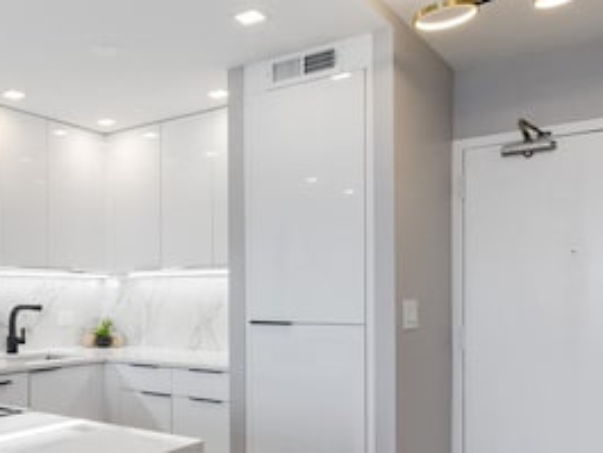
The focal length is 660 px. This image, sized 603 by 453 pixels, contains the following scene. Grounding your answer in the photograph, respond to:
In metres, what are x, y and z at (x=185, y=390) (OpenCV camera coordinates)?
(-0.61, 0.86, 3.39)

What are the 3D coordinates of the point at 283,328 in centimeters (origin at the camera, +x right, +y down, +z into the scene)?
(-9, 47, 303)

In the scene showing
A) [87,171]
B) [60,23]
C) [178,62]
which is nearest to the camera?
[60,23]

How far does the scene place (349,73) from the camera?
3022 mm

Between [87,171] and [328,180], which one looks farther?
[87,171]

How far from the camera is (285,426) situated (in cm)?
297

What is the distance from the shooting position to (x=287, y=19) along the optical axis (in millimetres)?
2806

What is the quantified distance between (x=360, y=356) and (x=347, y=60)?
4.08 ft

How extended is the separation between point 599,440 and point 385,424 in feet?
3.68

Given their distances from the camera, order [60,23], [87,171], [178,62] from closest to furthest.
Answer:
[60,23] → [178,62] → [87,171]

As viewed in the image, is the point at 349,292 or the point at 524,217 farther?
the point at 524,217

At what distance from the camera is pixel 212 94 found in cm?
367

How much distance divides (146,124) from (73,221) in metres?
0.76

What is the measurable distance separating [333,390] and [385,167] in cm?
95

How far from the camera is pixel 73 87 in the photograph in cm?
337

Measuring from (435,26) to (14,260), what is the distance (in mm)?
2381

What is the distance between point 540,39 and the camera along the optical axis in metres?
3.48

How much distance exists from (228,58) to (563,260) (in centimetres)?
181

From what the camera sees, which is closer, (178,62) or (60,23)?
(60,23)

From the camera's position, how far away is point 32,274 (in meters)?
3.92

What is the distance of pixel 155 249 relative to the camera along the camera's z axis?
395 centimetres

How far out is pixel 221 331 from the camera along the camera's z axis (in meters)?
4.07

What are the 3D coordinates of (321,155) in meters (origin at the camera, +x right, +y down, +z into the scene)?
(0.06, -0.29, 3.03)
